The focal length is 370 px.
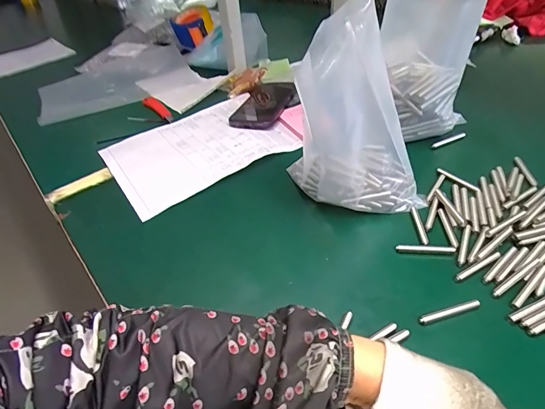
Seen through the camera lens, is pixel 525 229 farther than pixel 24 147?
No

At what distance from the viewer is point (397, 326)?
0.342 m

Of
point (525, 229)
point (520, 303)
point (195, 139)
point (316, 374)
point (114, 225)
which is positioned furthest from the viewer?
point (195, 139)

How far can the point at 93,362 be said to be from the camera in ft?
0.749

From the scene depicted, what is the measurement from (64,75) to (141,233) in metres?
0.639

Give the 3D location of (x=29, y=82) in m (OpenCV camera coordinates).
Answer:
(-0.593, -0.297, 0.887)

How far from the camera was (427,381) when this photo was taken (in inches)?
9.32

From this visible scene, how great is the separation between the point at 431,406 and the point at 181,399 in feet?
0.501

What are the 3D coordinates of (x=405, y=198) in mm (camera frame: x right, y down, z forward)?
(160, -8, 459)

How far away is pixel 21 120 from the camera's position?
0.974m

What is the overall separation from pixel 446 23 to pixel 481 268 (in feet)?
1.737

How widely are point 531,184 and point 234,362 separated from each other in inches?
17.02

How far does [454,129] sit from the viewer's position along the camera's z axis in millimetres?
585

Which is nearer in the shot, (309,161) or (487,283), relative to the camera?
(487,283)

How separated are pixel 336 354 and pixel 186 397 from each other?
9.9 cm

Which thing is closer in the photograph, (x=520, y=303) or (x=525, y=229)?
(x=520, y=303)

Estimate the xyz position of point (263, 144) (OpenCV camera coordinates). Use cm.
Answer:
(-1.5, -9.3, 58.1)

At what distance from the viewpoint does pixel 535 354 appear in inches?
12.66

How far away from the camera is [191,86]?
819 mm

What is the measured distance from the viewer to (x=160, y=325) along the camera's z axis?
24.9 cm

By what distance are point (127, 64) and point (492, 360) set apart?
91.3 cm

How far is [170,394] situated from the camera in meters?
0.231

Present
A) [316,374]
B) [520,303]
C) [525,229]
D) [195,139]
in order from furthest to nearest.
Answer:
[195,139] → [525,229] → [520,303] → [316,374]
